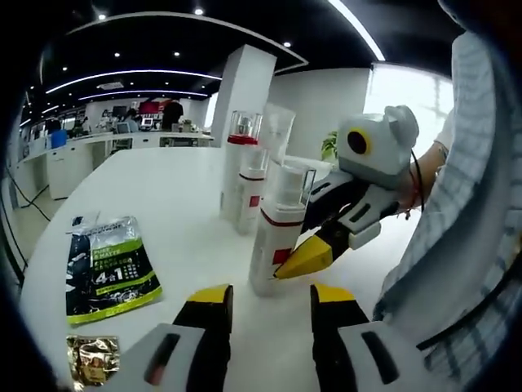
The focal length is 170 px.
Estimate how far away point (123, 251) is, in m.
0.14
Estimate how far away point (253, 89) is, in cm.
234.8
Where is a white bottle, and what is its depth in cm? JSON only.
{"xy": [283, 204], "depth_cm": 11.2}
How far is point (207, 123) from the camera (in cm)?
446.4
